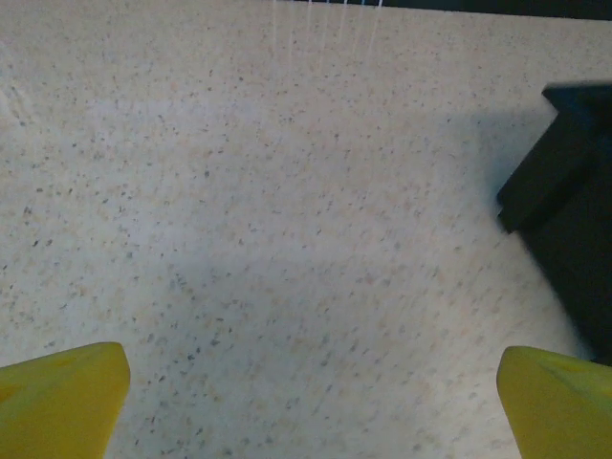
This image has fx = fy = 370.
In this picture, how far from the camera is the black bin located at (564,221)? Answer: 19.0 cm
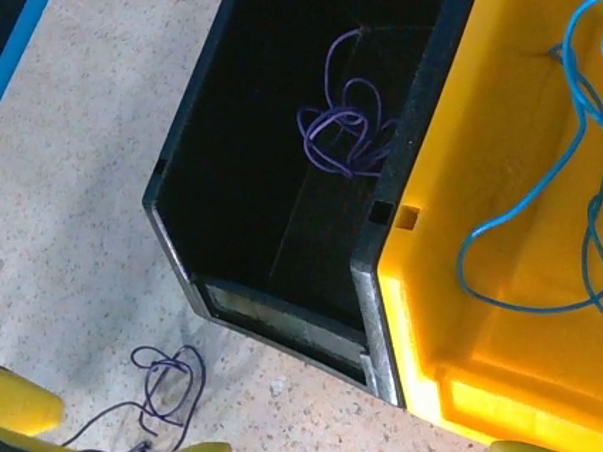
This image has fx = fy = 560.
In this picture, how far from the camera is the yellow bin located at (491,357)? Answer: 19.7 cm
